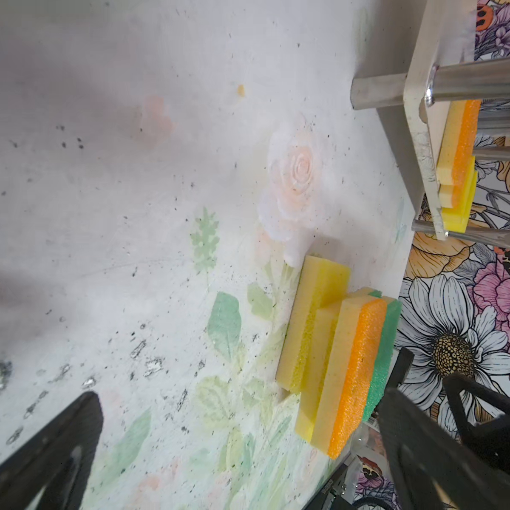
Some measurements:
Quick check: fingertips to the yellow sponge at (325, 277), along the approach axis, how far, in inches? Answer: About 6.0 inches, forward only.
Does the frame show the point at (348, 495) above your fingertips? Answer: No.
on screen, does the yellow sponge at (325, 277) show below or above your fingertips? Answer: In the shot, the yellow sponge at (325, 277) is above the fingertips.
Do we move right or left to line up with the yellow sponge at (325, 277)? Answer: My answer: right.
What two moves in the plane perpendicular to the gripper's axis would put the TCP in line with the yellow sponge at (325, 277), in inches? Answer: Move the gripper 2.8 inches to the right and 1.9 inches down.
